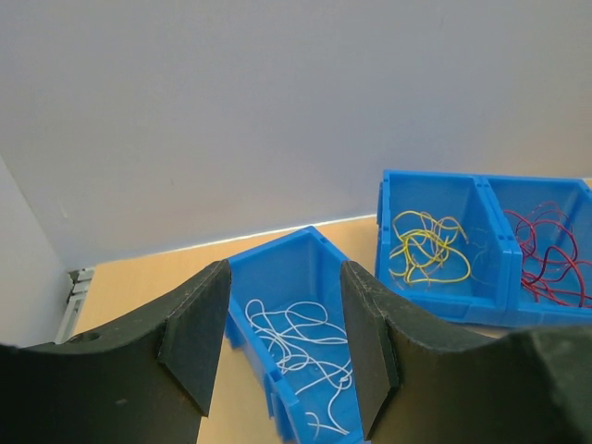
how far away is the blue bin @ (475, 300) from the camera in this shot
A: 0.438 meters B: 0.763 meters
A
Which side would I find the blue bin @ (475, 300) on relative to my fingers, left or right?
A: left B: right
B
